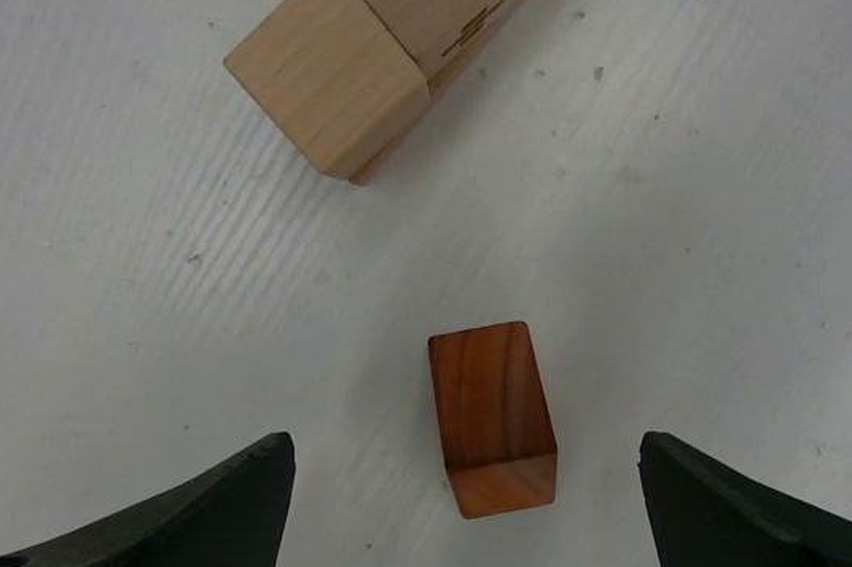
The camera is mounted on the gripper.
<question>fingertips to the reddish-brown block at <492, 416>, forward component along the approach axis only?</question>
<answer>around 0.5 in</answer>
<question>how far left-right is the reddish-brown block at <492, 416> relative to the hand</question>
<answer>0.2 in to the right</answer>
